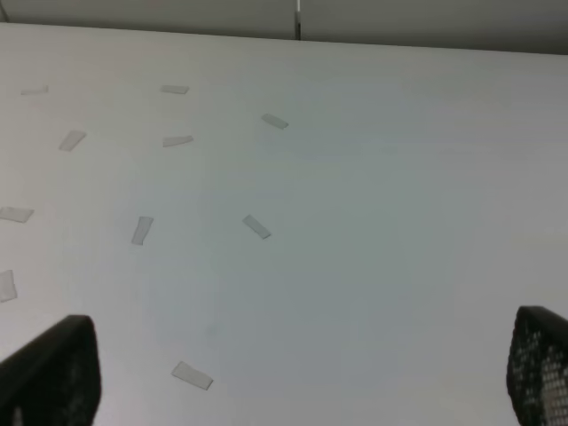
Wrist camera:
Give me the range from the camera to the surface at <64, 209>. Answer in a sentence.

The distance between the lens and the surface at <64, 209> is 487 millimeters.

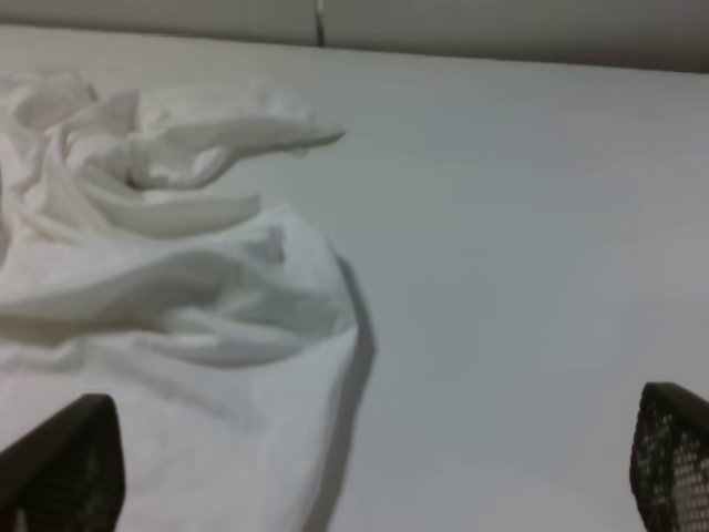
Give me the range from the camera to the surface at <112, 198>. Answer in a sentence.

The distance between the lens and the surface at <112, 198> is 519 millimeters.

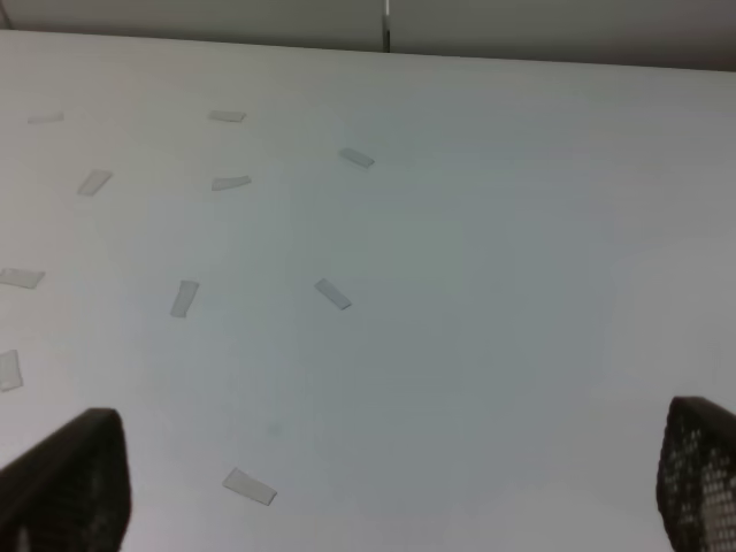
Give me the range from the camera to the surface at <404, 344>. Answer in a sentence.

The distance between the lens and the surface at <404, 344> is 441 millimeters.

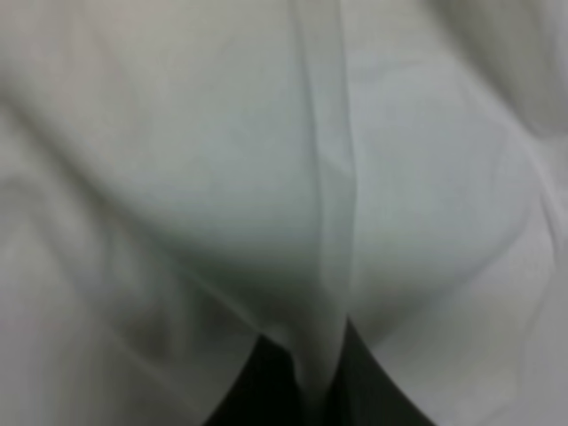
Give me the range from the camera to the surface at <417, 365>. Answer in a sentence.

The distance between the lens and the surface at <417, 365> is 185 millimeters.

